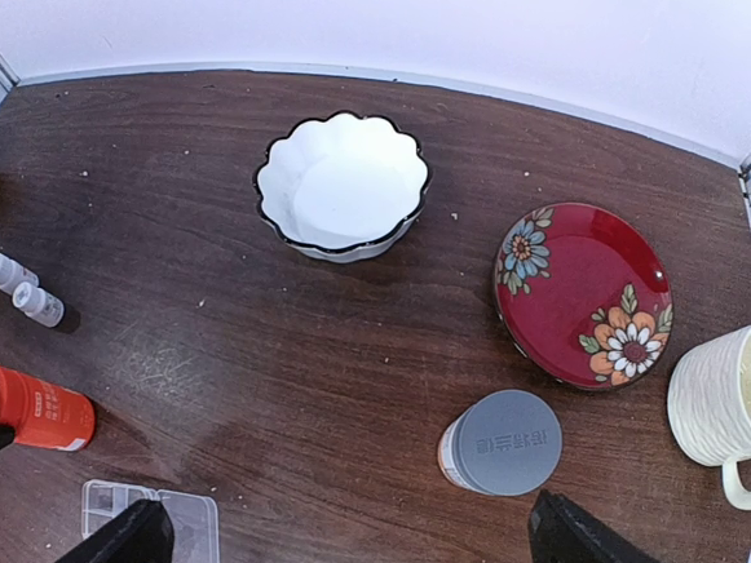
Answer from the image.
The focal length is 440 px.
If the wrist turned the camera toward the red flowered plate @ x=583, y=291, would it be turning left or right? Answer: right
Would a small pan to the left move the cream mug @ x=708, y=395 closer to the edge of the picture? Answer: yes
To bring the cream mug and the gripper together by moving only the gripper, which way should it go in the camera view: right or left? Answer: right
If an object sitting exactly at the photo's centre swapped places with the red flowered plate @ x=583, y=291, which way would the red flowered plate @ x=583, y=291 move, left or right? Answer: left
